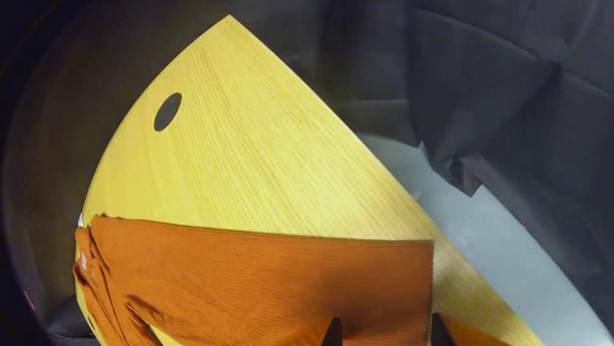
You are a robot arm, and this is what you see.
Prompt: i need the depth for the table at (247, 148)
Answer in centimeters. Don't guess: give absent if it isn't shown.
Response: 21.8 cm

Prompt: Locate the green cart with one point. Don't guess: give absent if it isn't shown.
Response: absent

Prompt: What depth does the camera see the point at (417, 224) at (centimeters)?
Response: 14.6 cm

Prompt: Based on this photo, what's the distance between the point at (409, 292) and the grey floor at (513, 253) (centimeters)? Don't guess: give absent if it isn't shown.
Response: 89.7 cm

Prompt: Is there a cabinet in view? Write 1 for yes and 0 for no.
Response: 0

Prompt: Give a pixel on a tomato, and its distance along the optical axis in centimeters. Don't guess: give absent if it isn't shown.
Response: absent

